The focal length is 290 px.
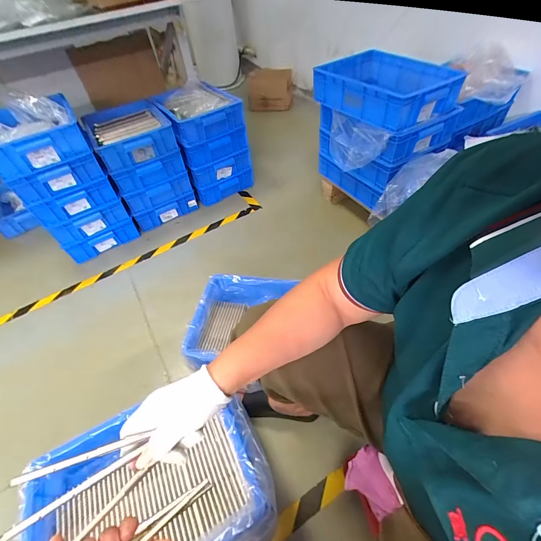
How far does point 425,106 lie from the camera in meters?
0.89

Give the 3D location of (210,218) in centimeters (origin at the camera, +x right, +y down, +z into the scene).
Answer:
(-30.2, -26.2, 146.4)

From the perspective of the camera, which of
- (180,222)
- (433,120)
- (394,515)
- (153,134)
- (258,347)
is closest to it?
(258,347)

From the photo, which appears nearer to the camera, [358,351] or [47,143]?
[358,351]

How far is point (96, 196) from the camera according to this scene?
1103 millimetres

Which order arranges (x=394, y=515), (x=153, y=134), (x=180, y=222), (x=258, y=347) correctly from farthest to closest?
1. (x=180, y=222)
2. (x=153, y=134)
3. (x=394, y=515)
4. (x=258, y=347)

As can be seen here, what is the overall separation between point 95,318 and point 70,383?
0.22 m

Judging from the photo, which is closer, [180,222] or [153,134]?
[153,134]

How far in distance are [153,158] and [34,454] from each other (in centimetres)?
102.3

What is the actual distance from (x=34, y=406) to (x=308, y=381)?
910 millimetres

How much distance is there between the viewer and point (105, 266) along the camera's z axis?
50.99 inches

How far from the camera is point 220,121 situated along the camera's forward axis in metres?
1.19

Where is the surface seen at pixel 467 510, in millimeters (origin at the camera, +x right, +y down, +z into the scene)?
(135, 165, 200)

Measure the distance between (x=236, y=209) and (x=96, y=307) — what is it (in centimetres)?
78.0

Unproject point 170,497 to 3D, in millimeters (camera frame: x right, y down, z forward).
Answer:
(-109, 248, 318)

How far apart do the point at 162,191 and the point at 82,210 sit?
0.31 meters

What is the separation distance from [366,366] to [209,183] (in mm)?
1147

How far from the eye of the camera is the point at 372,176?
1.02 meters

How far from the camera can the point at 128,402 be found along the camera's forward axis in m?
0.89

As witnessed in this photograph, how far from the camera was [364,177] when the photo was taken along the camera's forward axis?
1.05m

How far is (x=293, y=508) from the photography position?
2.179ft

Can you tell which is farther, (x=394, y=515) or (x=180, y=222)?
(x=180, y=222)

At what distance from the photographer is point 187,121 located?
111.6cm
